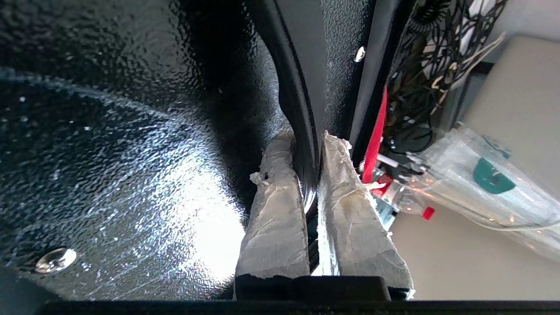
Operator: what is distance of pixel column 528, row 154 to the camera
Report lengths in centimeters. No need to be exact.
Robot: 66 cm.
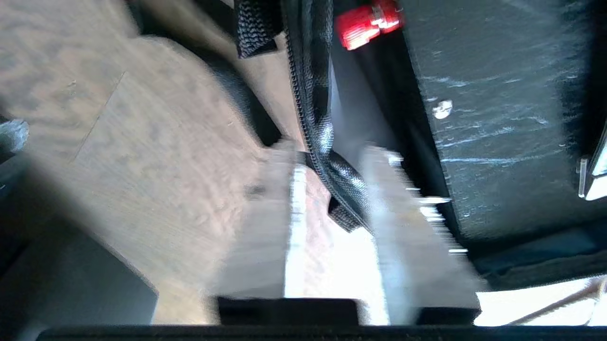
Operator: what is distance of pixel column 188, row 160 to the camera
Report lengths in centimeters. No need to be exact.
Robot: 32 cm.
